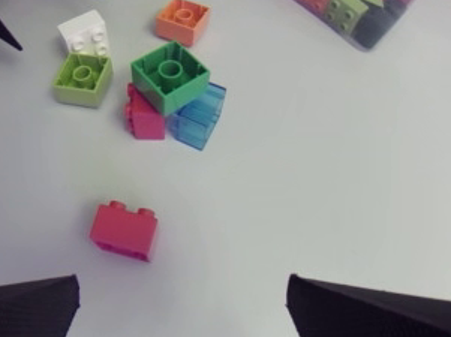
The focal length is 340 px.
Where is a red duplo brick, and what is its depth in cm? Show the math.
Pixel: (122, 229)
Endpoints: (93, 221), (154, 236)
Apparent size = √((154 − 93)² + (236 − 221)²) = 63 px
Real size ≈ 3.3 cm
Depth = focal length × real size / apparent size = 340 × 3.3 / 63 = 17.8 cm
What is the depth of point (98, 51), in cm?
23.5
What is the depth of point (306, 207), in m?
0.21
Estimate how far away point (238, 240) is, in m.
0.20
